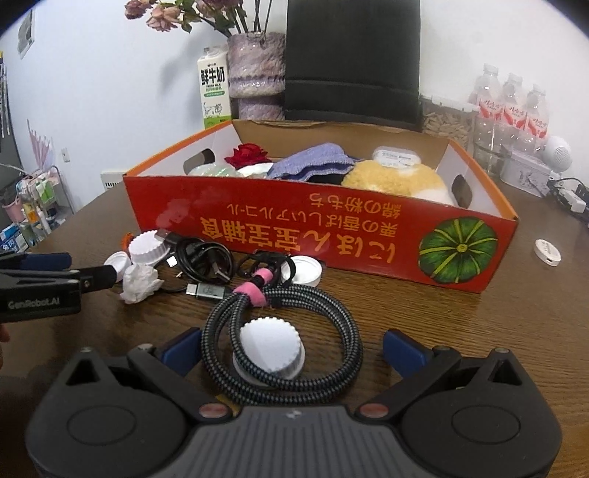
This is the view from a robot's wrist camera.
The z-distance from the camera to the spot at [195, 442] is 4 cm.
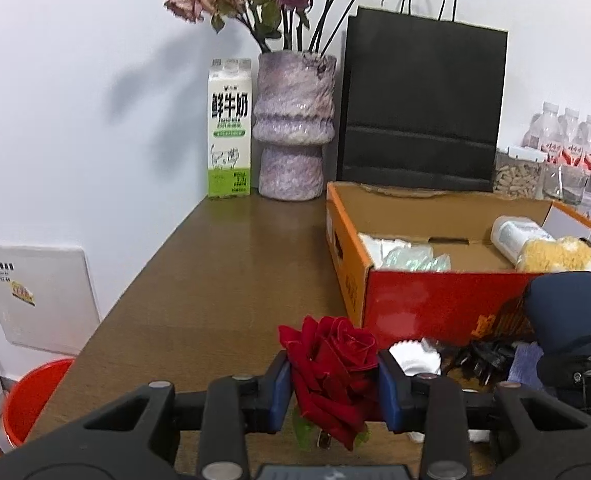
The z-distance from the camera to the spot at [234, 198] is 63 cm.
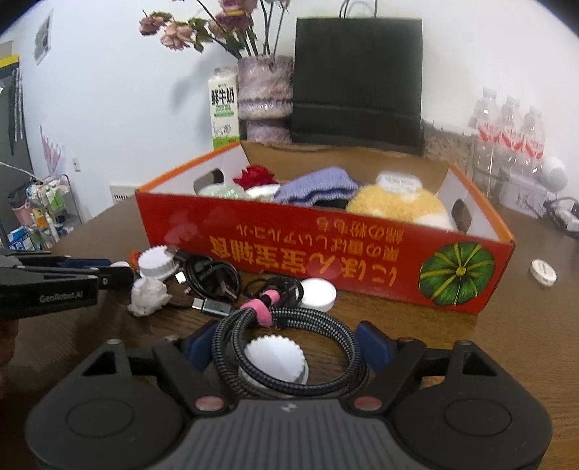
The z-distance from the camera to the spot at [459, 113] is 43 cm.
